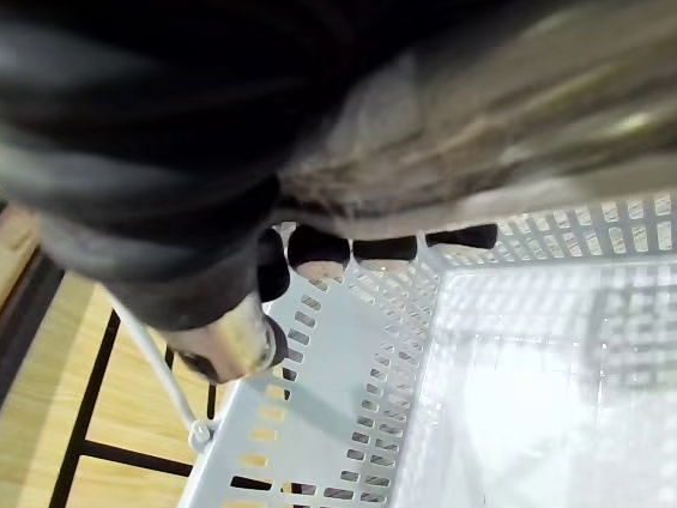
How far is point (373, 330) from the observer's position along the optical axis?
0.299 meters

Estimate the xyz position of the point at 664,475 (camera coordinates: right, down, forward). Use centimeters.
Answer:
(20.2, 13.7, 22.8)

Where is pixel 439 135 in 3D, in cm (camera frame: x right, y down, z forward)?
(1.7, -2.0, 6.5)

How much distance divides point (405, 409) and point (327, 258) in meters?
0.253

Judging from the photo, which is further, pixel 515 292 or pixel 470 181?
pixel 515 292

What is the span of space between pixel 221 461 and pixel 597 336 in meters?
0.279

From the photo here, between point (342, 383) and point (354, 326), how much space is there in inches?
1.73

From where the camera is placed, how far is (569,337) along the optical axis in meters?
0.293

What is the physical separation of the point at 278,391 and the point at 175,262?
0.181 metres

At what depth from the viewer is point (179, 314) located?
2.87 inches

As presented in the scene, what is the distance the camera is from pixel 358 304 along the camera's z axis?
0.288 m

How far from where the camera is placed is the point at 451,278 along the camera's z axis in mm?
372

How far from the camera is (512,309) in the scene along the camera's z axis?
0.326 meters

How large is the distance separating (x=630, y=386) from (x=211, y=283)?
12.15 inches

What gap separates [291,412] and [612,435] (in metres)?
0.217

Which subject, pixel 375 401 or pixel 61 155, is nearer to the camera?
pixel 61 155

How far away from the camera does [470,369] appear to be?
320mm

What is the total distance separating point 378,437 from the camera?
28.9 centimetres

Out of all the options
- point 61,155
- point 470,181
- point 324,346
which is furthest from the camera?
point 324,346

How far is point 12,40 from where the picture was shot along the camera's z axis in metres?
0.038

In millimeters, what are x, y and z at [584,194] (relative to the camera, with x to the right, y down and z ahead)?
(45, -11, 70)

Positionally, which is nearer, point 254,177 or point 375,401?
point 254,177

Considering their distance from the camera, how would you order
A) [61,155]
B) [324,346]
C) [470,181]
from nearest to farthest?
[61,155], [470,181], [324,346]
